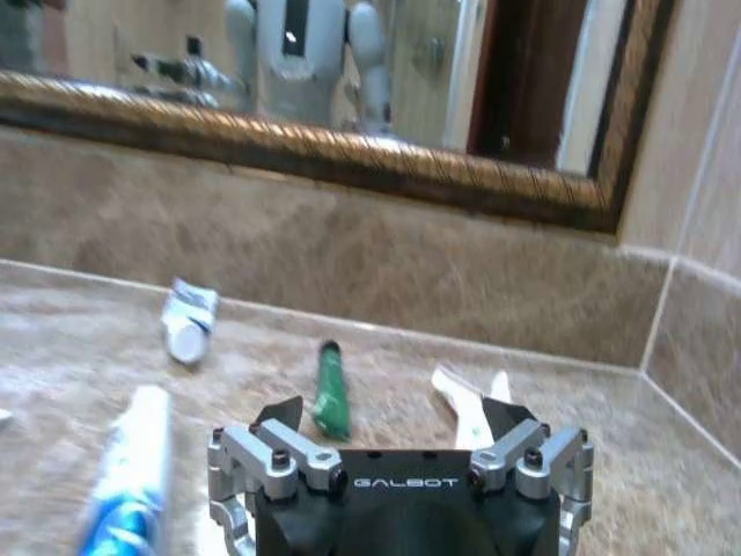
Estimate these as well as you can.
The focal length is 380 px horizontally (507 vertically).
The estimate for the length of the green tube is 4 in.
From the viewpoint of this photo, the green tube is 13 in away.
